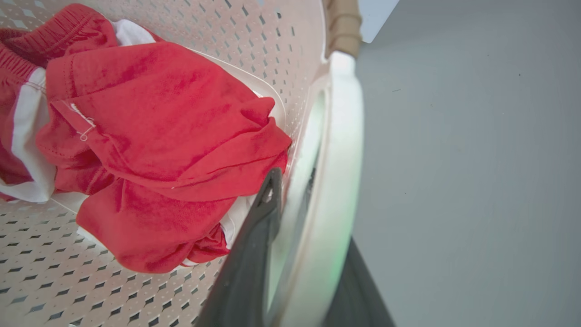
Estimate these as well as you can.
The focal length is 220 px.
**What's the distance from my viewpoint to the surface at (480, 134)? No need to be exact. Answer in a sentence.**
From where the picture was taken, the surface at (480, 134) is about 43 centimeters away.

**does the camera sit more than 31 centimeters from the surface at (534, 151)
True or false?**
True.

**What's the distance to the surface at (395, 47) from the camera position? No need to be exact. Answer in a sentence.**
The surface at (395, 47) lies at roughly 45 centimeters from the camera.

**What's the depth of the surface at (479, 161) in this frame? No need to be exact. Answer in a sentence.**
The picture puts the surface at (479, 161) at a depth of 42 centimeters.

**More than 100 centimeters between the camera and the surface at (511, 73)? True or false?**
False.

